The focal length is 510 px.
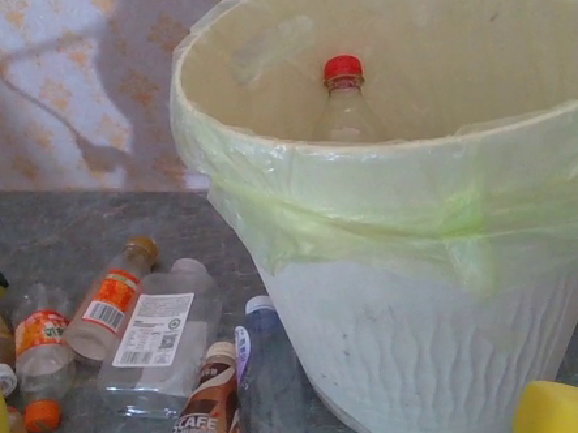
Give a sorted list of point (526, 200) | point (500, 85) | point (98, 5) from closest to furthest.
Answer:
point (526, 200) → point (500, 85) → point (98, 5)

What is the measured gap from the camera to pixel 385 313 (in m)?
0.266

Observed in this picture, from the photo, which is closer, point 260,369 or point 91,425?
point 260,369

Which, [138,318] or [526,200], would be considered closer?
[526,200]

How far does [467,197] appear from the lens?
7.81 inches

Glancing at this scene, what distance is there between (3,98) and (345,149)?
702 mm

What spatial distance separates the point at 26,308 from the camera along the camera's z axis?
20.57 inches

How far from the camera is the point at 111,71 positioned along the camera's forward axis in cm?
63.6

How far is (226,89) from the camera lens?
13.84 inches

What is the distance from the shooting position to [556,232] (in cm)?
20.3

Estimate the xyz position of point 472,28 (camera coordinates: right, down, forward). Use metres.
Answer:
(0.138, -0.142, 0.390)

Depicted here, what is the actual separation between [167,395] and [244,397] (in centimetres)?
6.9

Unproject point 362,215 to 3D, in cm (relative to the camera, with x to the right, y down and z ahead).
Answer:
(3.0, 0.0, 21.4)

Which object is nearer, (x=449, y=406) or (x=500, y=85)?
(x=449, y=406)

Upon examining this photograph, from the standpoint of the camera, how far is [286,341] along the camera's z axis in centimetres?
45.2

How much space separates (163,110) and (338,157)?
50.5cm

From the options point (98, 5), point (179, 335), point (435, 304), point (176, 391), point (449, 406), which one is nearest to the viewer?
point (435, 304)

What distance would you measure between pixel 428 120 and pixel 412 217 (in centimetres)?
26.1

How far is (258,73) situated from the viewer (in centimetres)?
38.0

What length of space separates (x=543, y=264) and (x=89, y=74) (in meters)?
0.606

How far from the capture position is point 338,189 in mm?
209

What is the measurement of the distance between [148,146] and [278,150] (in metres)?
0.537

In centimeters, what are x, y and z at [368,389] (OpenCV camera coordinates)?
(5.2, 11.4, 34.0)
